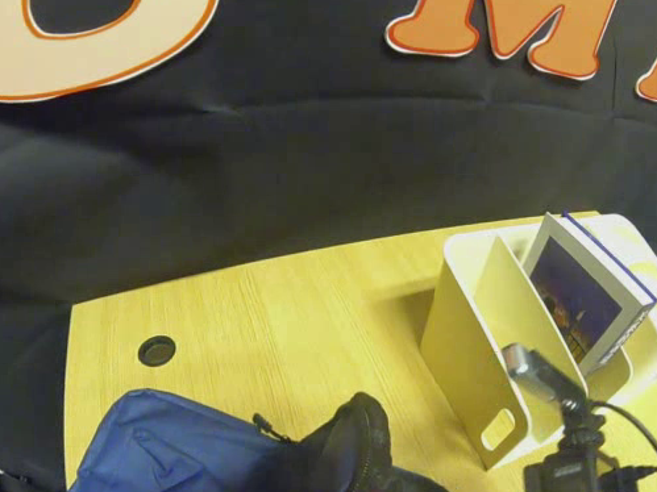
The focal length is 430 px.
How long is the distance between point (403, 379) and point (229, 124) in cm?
43.0

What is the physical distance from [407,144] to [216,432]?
0.48 metres

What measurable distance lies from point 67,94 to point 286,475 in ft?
1.59

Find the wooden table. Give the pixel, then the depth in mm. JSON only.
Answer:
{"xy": [275, 333], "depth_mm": 593}

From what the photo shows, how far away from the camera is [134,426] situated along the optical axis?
34.1cm

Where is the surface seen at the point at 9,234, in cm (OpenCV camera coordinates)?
(-40.1, -4.6, 42.8)

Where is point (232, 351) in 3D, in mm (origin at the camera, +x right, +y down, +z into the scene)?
(-137, 166, 564)

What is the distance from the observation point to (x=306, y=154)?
53.9cm

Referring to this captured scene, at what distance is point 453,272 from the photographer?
45.7 cm

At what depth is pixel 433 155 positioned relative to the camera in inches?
24.29

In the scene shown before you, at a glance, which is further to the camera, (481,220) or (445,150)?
(481,220)

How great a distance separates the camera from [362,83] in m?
0.47

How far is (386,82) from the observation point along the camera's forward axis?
47.7 centimetres

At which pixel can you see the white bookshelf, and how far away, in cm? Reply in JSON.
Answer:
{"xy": [487, 357], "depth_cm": 41.3}

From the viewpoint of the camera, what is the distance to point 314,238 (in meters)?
0.69

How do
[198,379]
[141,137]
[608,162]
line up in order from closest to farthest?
[141,137] < [198,379] < [608,162]

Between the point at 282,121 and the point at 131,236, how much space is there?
26.8 centimetres

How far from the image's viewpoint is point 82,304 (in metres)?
0.63

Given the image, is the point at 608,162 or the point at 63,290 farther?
the point at 608,162
